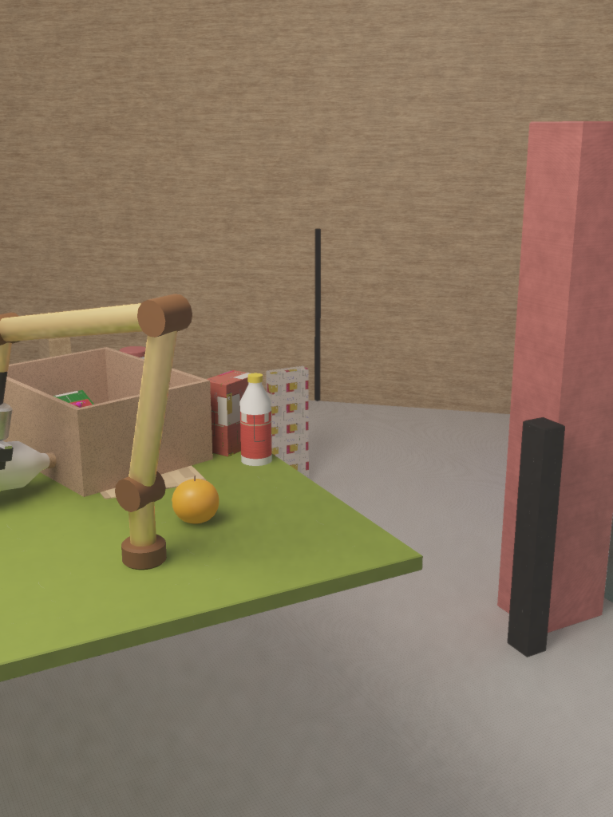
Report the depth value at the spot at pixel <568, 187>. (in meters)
about 2.50 metres
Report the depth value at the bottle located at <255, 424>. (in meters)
about 1.86 metres
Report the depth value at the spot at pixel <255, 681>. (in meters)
about 2.64 metres
